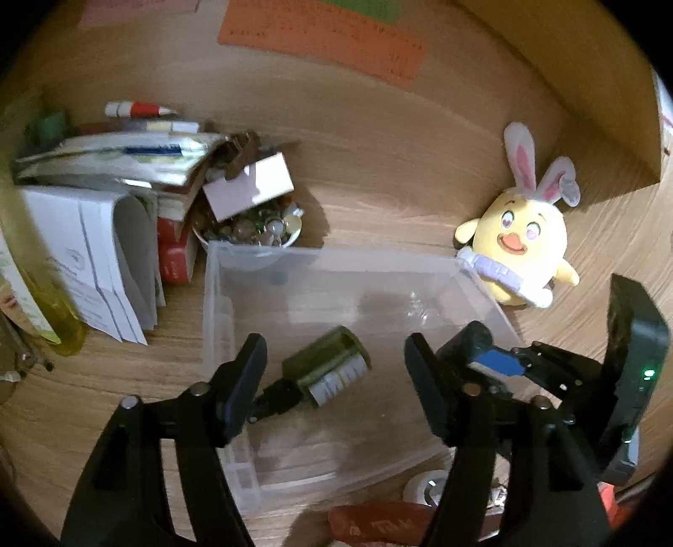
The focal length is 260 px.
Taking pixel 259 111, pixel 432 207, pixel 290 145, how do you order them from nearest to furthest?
pixel 259 111 < pixel 290 145 < pixel 432 207

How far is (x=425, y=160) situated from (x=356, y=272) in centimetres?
19.2

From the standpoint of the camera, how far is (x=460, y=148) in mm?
294

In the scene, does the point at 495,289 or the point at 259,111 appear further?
the point at 495,289

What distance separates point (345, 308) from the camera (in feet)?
0.854

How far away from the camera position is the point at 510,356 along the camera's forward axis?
0.502 ft

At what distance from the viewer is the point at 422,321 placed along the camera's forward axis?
0.921 ft

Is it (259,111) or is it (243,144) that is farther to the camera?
(259,111)

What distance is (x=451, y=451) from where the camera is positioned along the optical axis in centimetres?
17.5

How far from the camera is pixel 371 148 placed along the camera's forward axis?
0.898 feet

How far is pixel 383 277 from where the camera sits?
24.0cm

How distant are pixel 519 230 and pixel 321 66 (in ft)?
1.052

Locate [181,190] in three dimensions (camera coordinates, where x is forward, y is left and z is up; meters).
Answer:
(0.152, 0.109, 0.058)

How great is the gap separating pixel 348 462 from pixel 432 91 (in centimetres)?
37.2

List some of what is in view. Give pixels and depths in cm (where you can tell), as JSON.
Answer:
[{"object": "white label", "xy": [338, 379], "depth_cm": 15.9}, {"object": "yellow-green bottle", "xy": [51, 303]}, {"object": "clear plastic bin", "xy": [219, 303]}, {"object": "jar", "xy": [471, 337], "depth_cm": 15.6}]

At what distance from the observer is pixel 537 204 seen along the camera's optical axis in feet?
0.907

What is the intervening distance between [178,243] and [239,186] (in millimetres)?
69

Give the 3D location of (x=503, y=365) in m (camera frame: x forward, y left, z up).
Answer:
(0.156, -0.127, -0.071)
